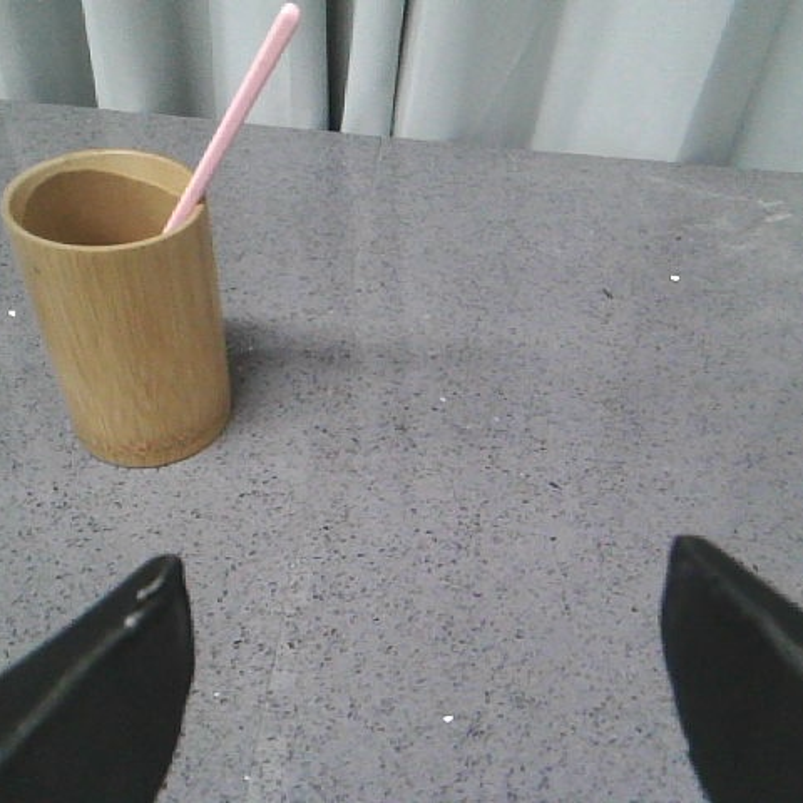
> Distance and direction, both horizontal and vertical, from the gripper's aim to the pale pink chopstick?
Left by 0.077 metres, then up by 0.055 metres
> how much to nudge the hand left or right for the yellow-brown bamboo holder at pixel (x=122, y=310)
Left by 0.125 metres
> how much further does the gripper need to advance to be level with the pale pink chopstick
0.236 metres
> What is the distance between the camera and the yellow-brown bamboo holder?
0.335 metres
